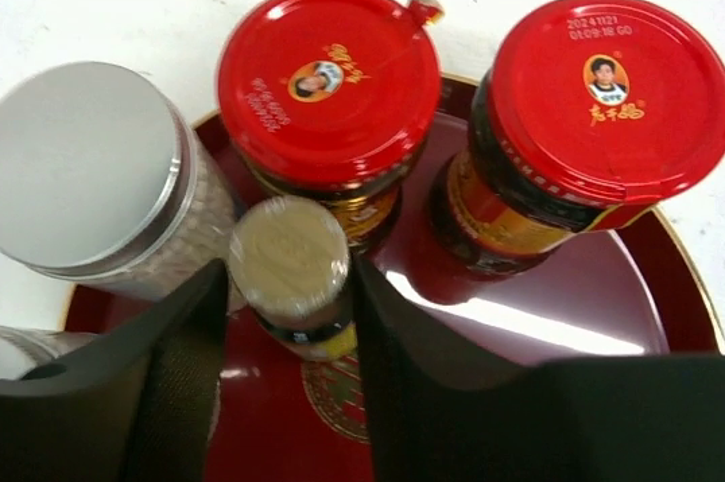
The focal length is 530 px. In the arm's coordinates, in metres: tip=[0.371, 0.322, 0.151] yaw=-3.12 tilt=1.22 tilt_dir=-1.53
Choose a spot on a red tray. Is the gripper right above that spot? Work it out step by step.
Red tray: pixel (623, 292)
Spot straight below the gripper: (289, 268)
Error right in the image ≈ 0.150 m
Error up in the image ≈ 0.010 m (measured in the arm's xy plane; from this camera angle, the point appears below the landing spot)
Image right, in the arm's axes = (cos(yaw), sin(yaw)) = (cos(-3.12), sin(-3.12)) = (-1.000, -0.022)
Image up, in the arm's axes = (-sin(yaw), cos(yaw)) = (0.022, -1.000)
Move = error right × image right + error up × image up = 0.150 × (-1.000, -0.022) + 0.010 × (0.022, -1.000) = (-0.150, -0.013) m
Goal = tip + move = (0.371, 0.322) + (-0.150, -0.013) = (0.221, 0.309) m
Distance to move = √((-0.150)² + (-0.013)²) = 0.151 m
Lined up (within 0.02 m)? 0.151 ≥ 0.02, so no
